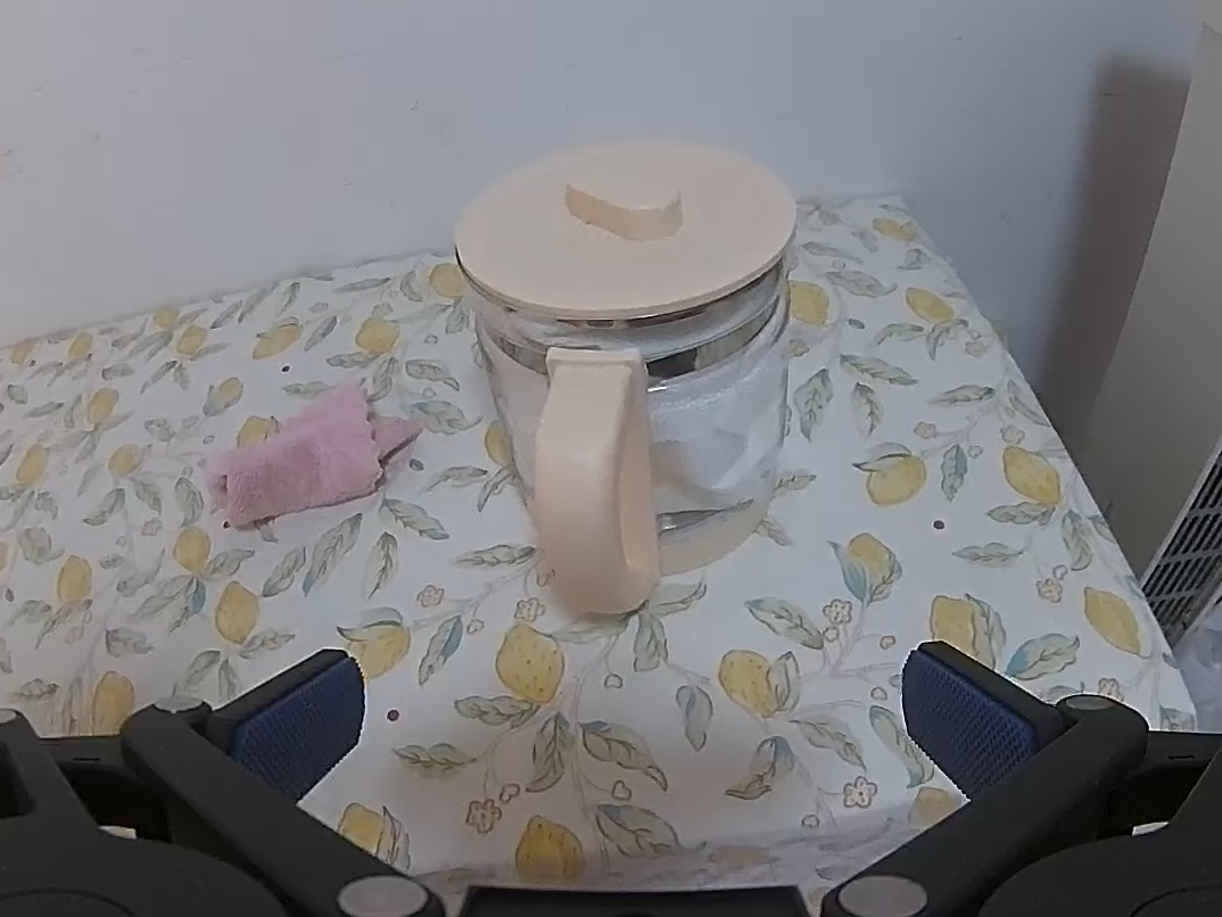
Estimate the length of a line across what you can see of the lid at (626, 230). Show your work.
True size ≈ 14.9 cm
Edge pixels: (455, 248), (795, 213)
Size in the image = √((795 - 455)² + (248 - 213)²) = 342 px
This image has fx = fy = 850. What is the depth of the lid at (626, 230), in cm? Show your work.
Distance = focal length · true size / size in the image = 850 · 14.9 / 342 = 37.0 cm
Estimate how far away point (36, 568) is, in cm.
46.4
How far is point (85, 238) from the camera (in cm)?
62.5
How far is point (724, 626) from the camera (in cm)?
41.3
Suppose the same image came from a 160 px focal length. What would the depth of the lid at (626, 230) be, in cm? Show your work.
Distance = focal length · true size / size in the image = 160 · 14.9 / 342 = 7.0 cm
